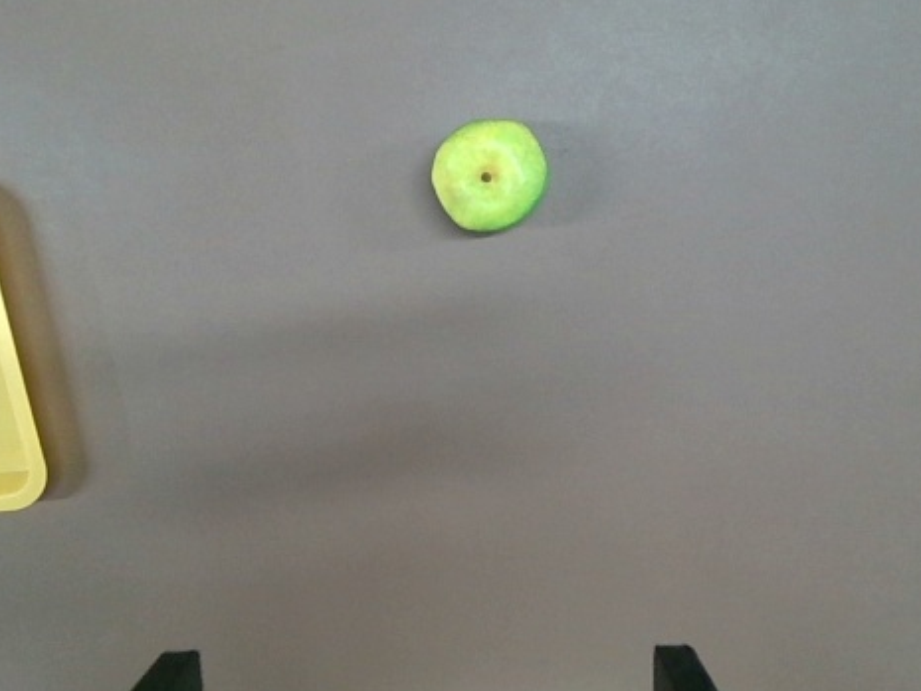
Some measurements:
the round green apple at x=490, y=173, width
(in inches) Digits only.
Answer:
2.9
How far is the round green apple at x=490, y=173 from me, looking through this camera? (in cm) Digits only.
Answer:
50.7
